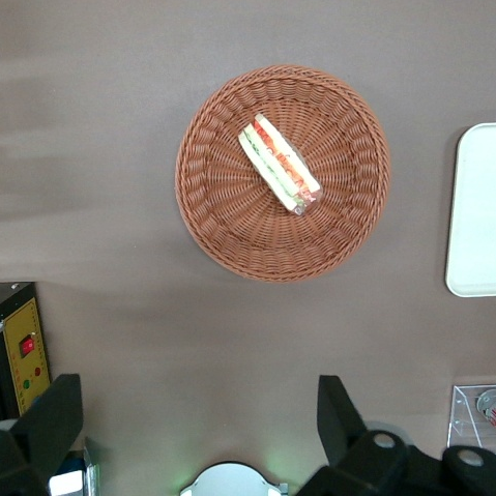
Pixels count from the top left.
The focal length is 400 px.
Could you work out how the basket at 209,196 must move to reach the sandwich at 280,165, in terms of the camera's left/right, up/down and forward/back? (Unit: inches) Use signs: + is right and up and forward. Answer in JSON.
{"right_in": 3.7, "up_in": 1.0, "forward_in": -3.6}
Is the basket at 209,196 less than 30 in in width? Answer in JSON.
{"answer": true}
